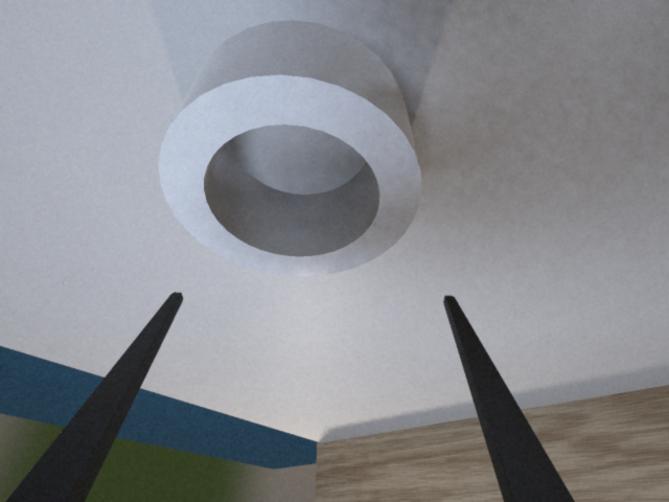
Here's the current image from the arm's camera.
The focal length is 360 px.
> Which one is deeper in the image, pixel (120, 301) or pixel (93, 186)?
pixel (120, 301)
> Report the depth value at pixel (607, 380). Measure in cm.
45.2
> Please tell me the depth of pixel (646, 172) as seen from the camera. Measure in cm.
20.5
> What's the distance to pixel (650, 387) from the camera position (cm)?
47.1
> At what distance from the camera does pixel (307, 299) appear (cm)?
31.1
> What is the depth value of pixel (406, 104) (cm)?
17.5
